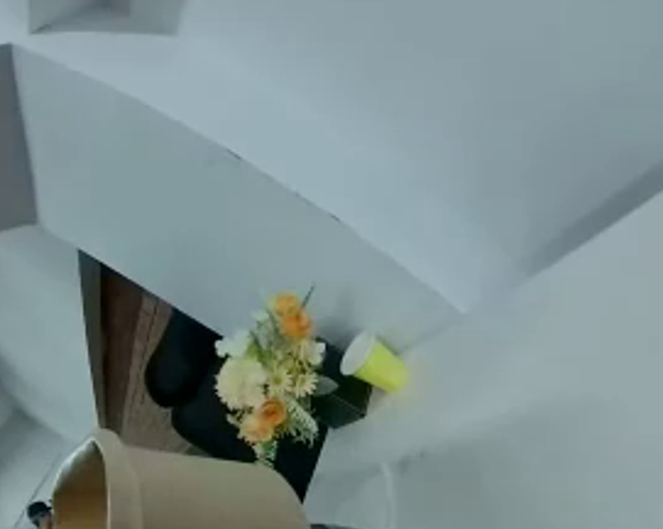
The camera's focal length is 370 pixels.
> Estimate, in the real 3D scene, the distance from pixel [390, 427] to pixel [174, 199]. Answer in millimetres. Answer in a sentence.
Pixel [390, 427] and pixel [174, 199] sit about 447 millimeters from each other.
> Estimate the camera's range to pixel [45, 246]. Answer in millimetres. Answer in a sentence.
Pixel [45, 246] has a depth from the camera of 810 millimeters.
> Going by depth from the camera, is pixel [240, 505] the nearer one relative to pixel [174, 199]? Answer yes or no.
yes
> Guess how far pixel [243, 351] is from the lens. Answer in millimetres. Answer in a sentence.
In camera coordinates, pixel [243, 351] has a depth of 406 millimeters.
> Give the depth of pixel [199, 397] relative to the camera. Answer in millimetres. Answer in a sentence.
Pixel [199, 397] lies at roughly 979 millimeters from the camera.
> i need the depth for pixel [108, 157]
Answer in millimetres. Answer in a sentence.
Pixel [108, 157] lies at roughly 482 millimeters from the camera.
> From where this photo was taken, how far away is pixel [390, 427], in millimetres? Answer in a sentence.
Pixel [390, 427] sits 487 millimeters from the camera.
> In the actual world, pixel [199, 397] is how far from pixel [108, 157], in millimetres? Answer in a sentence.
The distance of pixel [199, 397] from pixel [108, 157] is about 747 millimeters.
